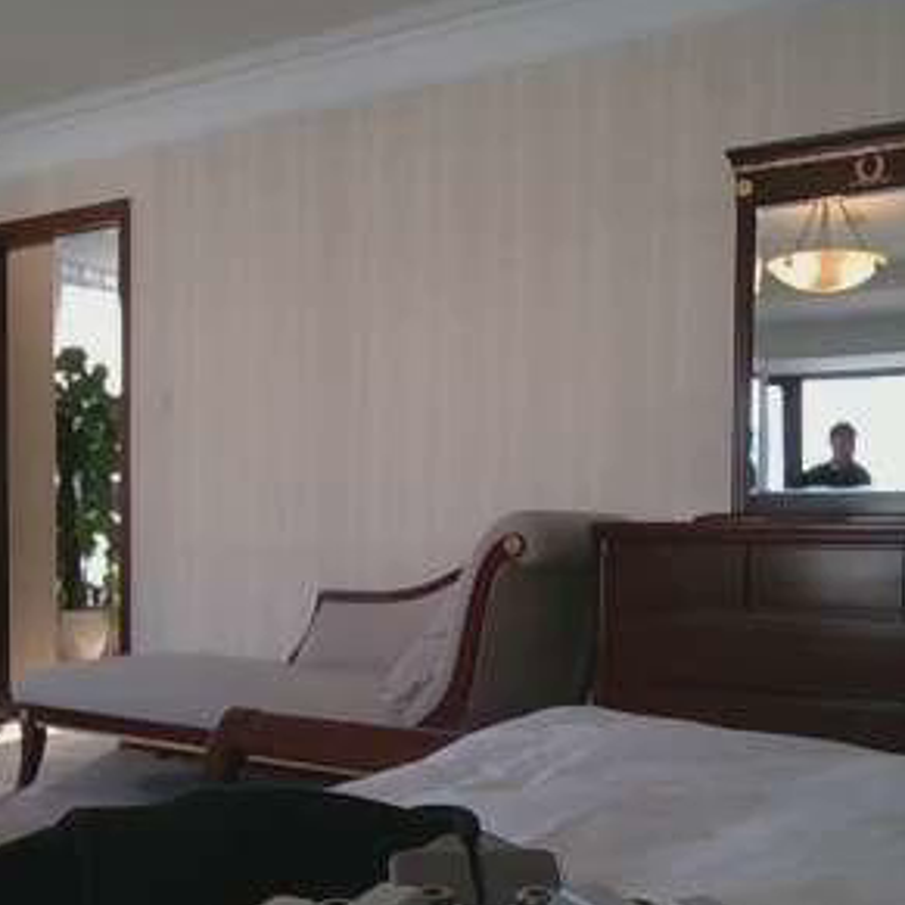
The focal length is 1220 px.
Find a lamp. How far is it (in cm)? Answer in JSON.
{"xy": [819, 269], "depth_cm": 317.1}
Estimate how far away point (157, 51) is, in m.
4.089
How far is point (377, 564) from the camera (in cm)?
400.3
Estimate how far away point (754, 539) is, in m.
2.860
